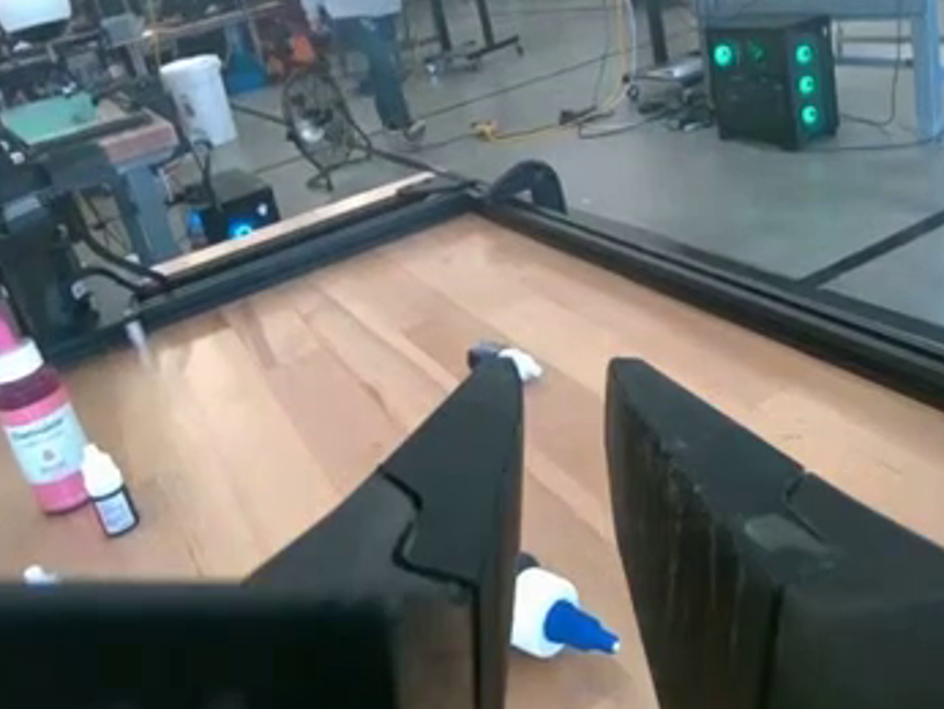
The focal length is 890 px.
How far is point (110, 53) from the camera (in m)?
4.162
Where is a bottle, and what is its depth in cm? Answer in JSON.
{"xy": [45, 434], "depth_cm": 47.2}
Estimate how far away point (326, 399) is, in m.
0.539
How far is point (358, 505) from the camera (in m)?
0.071
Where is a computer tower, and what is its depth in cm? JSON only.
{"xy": [773, 66], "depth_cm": 333.7}
